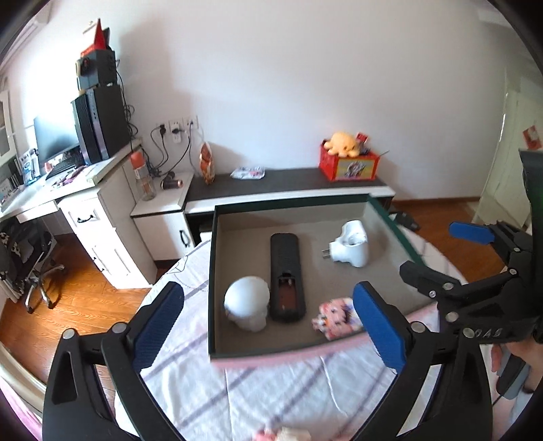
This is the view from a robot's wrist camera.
> Do you think the low cabinet at column 288, row 190 or the shallow green-rimmed box at column 213, row 271 is closer to the camera?
[a] the low cabinet
[b] the shallow green-rimmed box
[b]
> Estimate the distance from the camera to the spot at pixel column 426, row 269.
[a] 21 centimeters
[b] 11 centimeters
[c] 6 centimeters
[b]
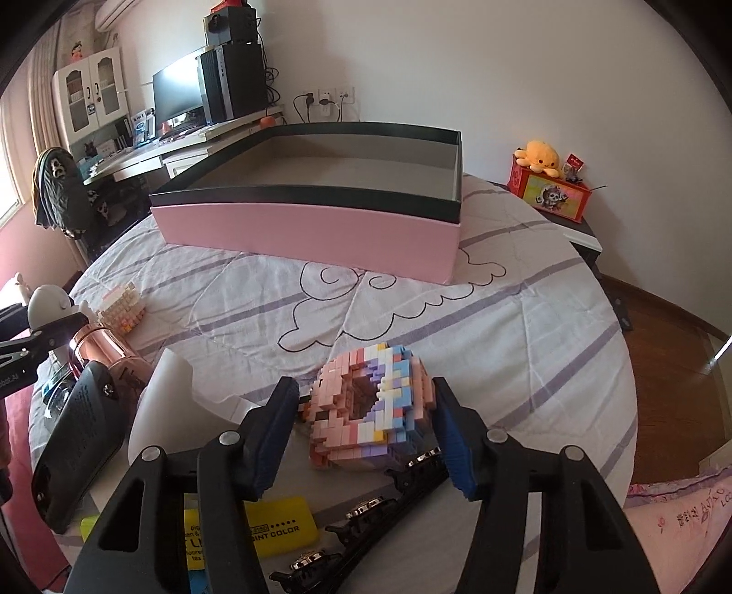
> Do you think the white cone at column 169, row 402 or the spot at pixel column 185, row 156 is closer to the camera?
[a] the spot at pixel column 185, row 156
[b] the white cone at column 169, row 402
[b]
> Estimate the distance from the camera to the spot at pixel column 193, row 277.
[a] 2 centimeters
[b] 9 centimeters
[c] 20 centimeters
[d] 4 centimeters
[c]
